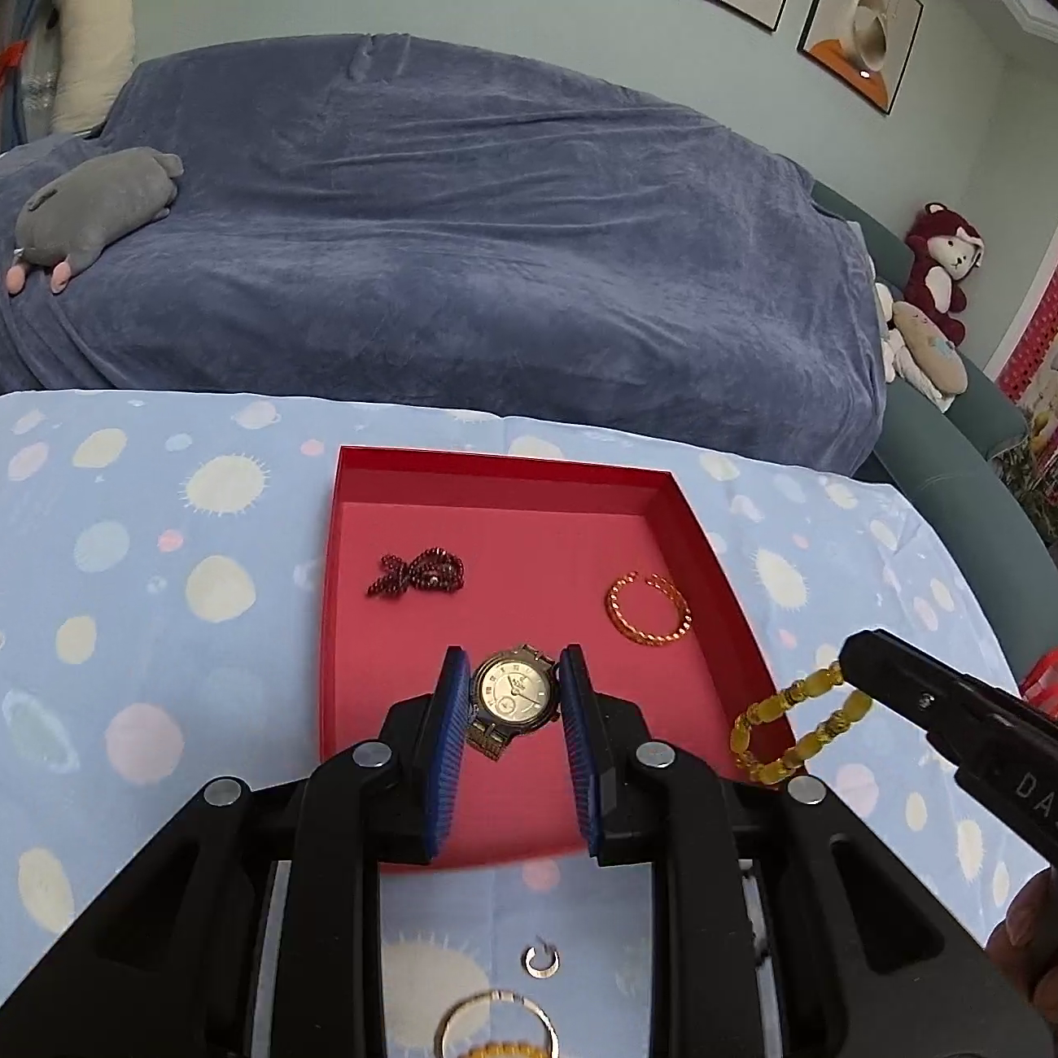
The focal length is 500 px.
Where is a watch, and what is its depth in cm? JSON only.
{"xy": [513, 688], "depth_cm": 12.3}
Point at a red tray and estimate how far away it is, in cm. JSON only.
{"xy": [544, 534], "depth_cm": 35.7}
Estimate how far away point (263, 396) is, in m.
0.39
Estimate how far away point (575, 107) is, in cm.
93.4
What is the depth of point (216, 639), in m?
0.24
